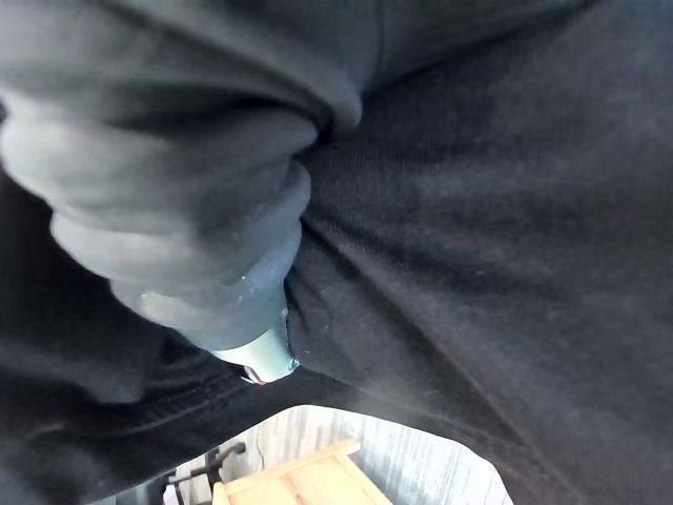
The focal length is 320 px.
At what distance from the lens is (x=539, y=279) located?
0.235 feet

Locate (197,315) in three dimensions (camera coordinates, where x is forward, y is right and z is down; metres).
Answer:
(0.067, -0.027, 0.011)

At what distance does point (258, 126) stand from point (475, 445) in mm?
96

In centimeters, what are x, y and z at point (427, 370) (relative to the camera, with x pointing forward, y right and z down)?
(8.3, 2.6, 2.8)

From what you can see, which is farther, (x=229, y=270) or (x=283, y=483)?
(x=283, y=483)

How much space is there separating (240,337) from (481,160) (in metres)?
0.068

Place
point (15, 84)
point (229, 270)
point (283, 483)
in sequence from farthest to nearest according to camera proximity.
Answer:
point (283, 483)
point (229, 270)
point (15, 84)

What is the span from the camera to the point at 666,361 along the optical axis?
63mm

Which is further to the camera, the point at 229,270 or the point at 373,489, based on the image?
the point at 373,489

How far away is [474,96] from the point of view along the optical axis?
6.6cm

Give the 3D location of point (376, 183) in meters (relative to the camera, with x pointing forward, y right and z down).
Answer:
(0.073, 0.011, -0.018)

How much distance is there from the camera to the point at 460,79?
0.217ft

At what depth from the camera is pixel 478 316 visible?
0.075 m

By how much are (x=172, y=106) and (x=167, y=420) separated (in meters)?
0.101

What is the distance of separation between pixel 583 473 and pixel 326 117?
0.100 m

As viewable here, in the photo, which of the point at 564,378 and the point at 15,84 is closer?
the point at 15,84

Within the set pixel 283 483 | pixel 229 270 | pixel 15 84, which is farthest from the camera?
pixel 283 483

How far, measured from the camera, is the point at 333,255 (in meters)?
0.079

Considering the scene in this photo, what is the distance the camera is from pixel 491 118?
2.64 inches

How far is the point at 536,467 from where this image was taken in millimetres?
80

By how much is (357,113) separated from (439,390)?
71mm

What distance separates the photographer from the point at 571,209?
0.223ft
